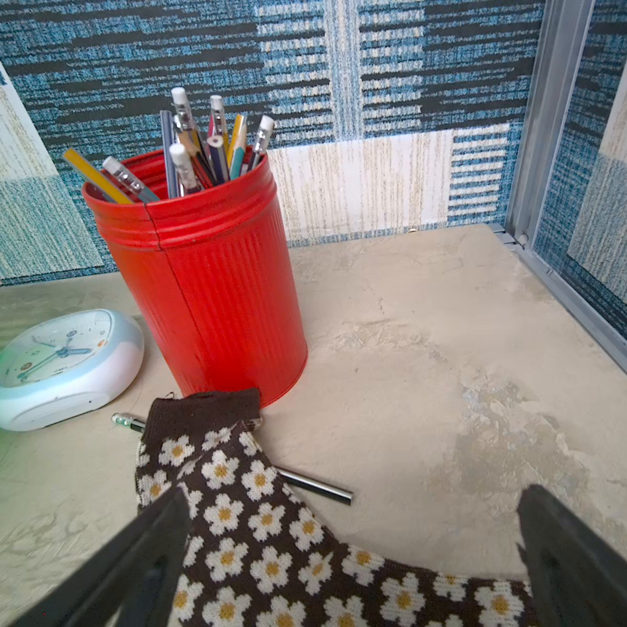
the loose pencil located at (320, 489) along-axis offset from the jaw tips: 8.7 cm
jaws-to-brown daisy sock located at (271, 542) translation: 4.7 cm left, 10.7 cm down, 5.9 cm forward
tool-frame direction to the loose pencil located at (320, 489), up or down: down
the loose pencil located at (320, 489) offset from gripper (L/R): 2.2 cm left
